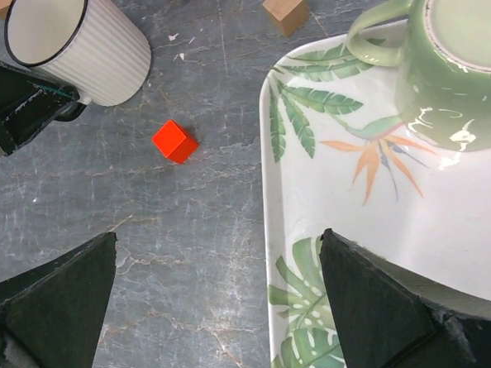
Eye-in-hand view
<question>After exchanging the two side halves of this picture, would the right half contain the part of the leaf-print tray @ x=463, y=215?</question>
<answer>no</answer>
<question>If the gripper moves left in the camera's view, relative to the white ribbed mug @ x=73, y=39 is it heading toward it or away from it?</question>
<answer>toward it</answer>
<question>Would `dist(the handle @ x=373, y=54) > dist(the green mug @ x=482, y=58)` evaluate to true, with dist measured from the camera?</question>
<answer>yes</answer>
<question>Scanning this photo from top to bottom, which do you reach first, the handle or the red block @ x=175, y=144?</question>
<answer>the handle</answer>
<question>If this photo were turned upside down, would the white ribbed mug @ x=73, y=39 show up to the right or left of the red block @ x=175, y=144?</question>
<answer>right</answer>
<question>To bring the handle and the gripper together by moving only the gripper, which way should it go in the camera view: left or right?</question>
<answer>right</answer>
